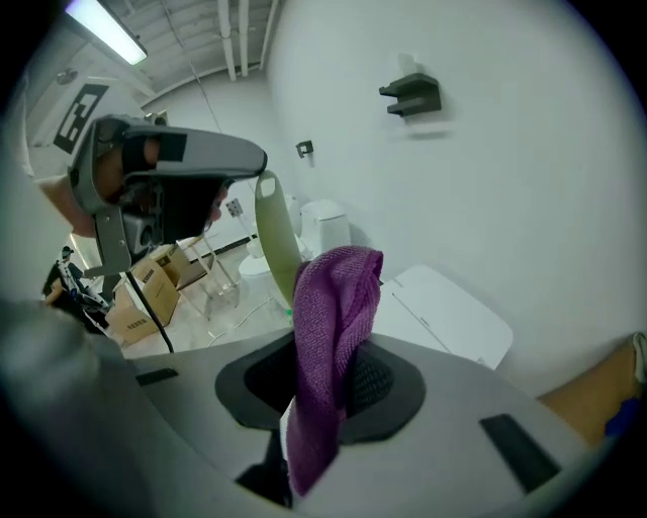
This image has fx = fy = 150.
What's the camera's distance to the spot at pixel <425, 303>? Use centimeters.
42.4 centimeters
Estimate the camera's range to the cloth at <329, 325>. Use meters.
0.076 meters
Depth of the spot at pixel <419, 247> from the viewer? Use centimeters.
62.8 centimeters
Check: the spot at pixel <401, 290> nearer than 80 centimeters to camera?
yes
